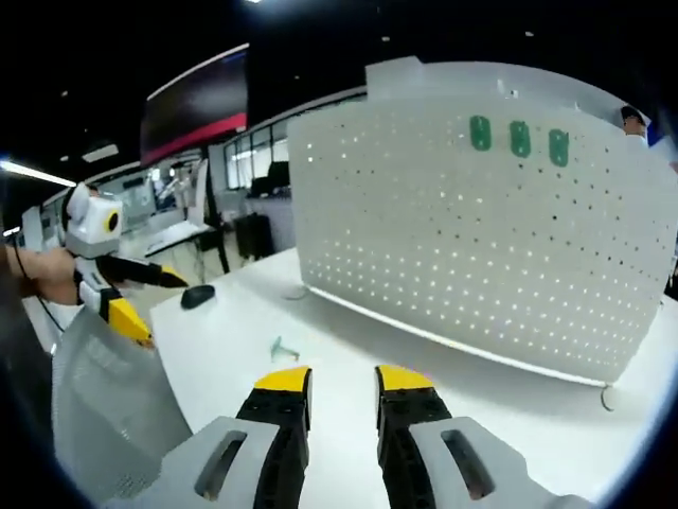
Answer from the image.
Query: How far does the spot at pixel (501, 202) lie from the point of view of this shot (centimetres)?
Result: 21.1 cm
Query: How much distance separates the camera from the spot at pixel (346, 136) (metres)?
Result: 0.311 m
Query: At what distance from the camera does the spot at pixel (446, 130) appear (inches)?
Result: 8.7 in
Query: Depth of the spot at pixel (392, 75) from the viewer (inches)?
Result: 82.2 in
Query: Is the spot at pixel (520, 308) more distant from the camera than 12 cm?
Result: yes
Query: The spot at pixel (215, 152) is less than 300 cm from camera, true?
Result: no
